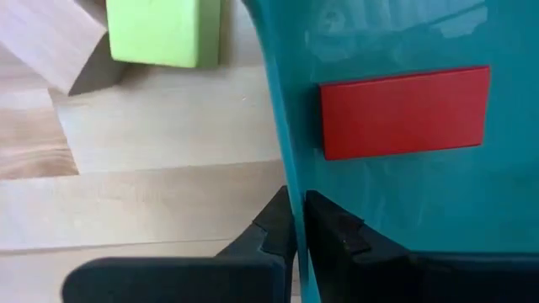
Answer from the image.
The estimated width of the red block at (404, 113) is 0.030 m.
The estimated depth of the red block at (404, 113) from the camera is 0.100 m.
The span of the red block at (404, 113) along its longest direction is 0.059 m.
